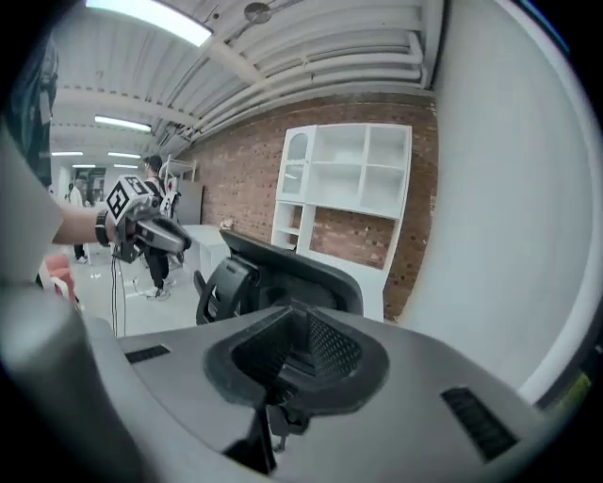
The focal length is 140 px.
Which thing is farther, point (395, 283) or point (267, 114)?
point (267, 114)

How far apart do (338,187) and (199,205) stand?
2672 millimetres

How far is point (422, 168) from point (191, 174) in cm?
422.6

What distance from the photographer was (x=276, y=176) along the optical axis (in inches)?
62.15

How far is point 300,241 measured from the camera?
1170 mm

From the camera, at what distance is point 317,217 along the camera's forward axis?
1377 millimetres

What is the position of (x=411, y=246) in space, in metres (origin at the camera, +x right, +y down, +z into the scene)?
(0.915, 0.075, 1.030)

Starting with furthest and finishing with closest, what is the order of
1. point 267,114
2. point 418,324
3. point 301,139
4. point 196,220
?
point 196,220
point 267,114
point 301,139
point 418,324

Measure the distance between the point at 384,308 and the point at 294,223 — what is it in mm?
1250

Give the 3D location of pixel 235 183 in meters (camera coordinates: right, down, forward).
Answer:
(-1.029, -0.821, 1.941)

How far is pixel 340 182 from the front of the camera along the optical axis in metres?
1.129

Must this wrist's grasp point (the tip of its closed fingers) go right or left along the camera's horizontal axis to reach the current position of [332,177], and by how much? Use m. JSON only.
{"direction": "right", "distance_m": 0.256}

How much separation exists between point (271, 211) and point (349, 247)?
976 millimetres

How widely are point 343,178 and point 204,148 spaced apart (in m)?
3.103

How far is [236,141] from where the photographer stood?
6.175 ft

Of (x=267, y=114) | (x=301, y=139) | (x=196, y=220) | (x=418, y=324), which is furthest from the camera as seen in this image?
(x=196, y=220)

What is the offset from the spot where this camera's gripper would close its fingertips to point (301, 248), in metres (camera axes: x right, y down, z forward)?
(-0.013, 0.039, 1.113)

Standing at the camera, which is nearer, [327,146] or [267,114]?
[327,146]

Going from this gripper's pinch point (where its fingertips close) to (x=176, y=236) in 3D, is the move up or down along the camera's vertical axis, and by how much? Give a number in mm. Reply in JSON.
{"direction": "up", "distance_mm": 56}

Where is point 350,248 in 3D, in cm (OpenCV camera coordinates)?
(43.3, 9.9, 127.4)

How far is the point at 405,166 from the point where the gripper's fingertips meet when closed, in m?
1.068

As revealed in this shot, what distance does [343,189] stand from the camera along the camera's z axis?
1.125 m

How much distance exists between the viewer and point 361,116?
106.8 centimetres

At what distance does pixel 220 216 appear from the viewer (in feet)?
7.151

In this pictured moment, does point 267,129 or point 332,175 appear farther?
point 267,129

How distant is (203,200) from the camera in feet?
8.049

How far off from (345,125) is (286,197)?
0.737 metres
